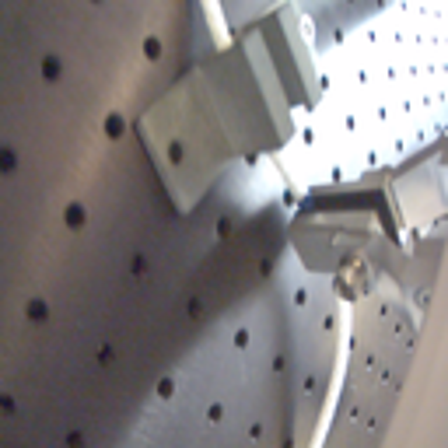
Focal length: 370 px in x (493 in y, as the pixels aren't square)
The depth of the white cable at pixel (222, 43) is 12.3 centimetres.
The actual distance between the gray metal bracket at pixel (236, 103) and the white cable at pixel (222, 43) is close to 1.9 centimetres.
